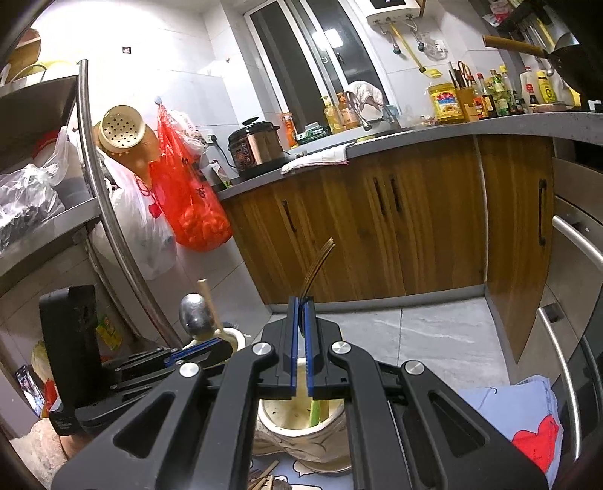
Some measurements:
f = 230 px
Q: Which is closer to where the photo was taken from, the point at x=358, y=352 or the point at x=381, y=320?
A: The point at x=358, y=352
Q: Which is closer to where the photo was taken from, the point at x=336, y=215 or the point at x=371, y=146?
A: The point at x=371, y=146
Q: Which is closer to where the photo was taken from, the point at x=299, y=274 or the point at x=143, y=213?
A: The point at x=143, y=213
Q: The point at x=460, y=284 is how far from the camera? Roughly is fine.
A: 859 mm
